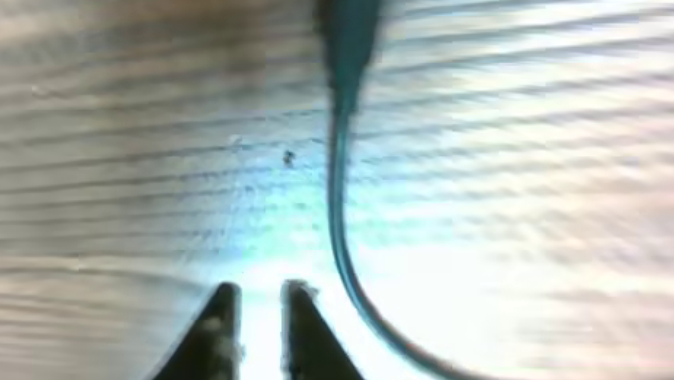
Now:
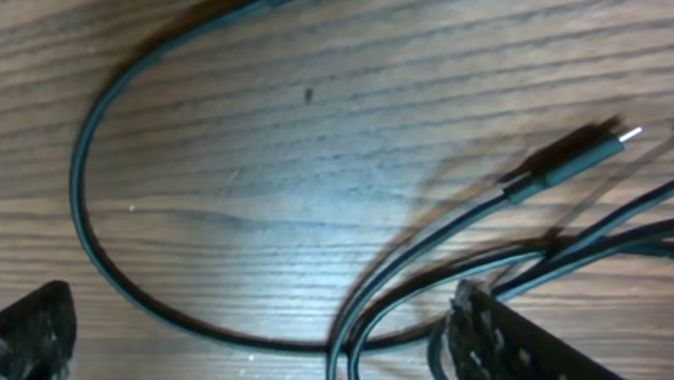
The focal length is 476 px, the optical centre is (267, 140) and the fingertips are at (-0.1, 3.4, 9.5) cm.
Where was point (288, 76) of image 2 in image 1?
[266, 135]
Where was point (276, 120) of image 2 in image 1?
[249, 182]
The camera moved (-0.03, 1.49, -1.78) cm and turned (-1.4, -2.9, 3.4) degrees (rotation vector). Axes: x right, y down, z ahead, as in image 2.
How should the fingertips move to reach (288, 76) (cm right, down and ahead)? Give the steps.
Match in image 1: (266, 135)
Lens distortion: small
With the camera's turn undone = (266, 135) rotated by (1.4, 2.9, -3.4) degrees = (289, 123)
Shift in y = 123 - 76 = 47 px
Pixels from centre = 123 - 140 = -17 px
Depth = (focal length * move down - pixels from centre * move ahead) / shift = (476 * 1.49 - (-17) * (-1.78)) / 47 = (709.24 - 30.26) / 47 = 678.98 / 47 = 14.4 cm
Right of the camera = (x - centre x) * depth / focal length = (288 - 267) * 14.4 / 476 = 0.6 cm
Down from the camera = (y - centre y) * depth / focal length = (76 - 140) * 14.4 / 476 = -1.9 cm
Offset = (right, down, depth) - fingertips = (0.6, -1.9, 14.4) - (-0.1, 3.4, 9.5) = (0.7, -5.3, 4.9) cm
Would the fingertips close on that exact spot? no
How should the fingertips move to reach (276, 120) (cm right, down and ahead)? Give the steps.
Match in image 1: (249, 182)
Lens distortion: small
With the camera's turn undone = (249, 182) rotated by (1.4, 2.9, -3.4) degrees = (275, 171)
Shift in y = 171 - 120 = 51 px
Pixels from centre = 171 - 140 = 31 px
Depth = (focal length * move down - pixels from centre * move ahead) / shift = (476 * 1.49 - 31 * (-1.78)) / 51 = (709.24 - (-55.18)) / 51 = 764.42 / 51 = 15.0 cm
Right of the camera = (x - centre x) * depth / focal length = (276 - 267) * 15.0 / 476 = 0.3 cm
Down from the camera = (y - centre y) * depth / focal length = (120 - 140) * 15.0 / 476 = -0.6 cm
Offset = (right, down, depth) - fingertips = (0.3, -0.6, 15.0) - (-0.1, 3.4, 9.5) = (0.4, -4.0, 5.5) cm
Would the fingertips close on that exact spot? no
